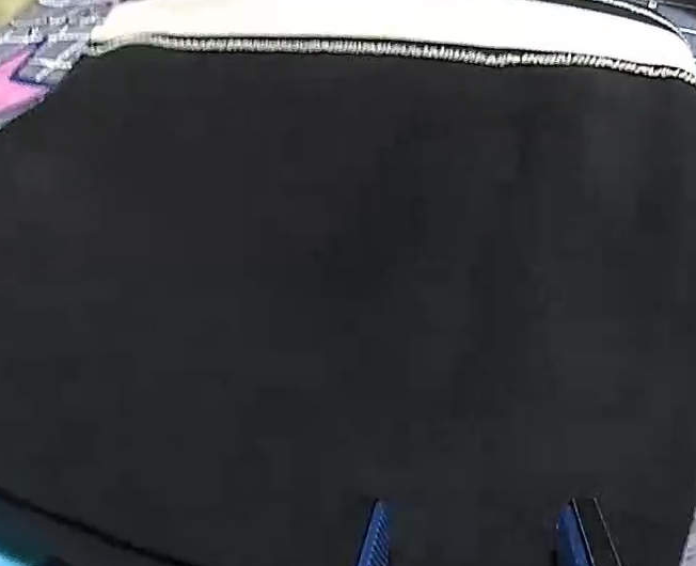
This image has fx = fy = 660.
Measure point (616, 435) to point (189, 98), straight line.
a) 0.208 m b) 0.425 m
a

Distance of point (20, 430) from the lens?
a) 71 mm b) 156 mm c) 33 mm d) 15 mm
b

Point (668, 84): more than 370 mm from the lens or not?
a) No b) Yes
a

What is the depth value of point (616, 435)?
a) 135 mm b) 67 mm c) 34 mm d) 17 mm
a

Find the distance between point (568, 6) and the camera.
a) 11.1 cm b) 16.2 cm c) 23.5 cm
c

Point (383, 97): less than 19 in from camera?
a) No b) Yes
b

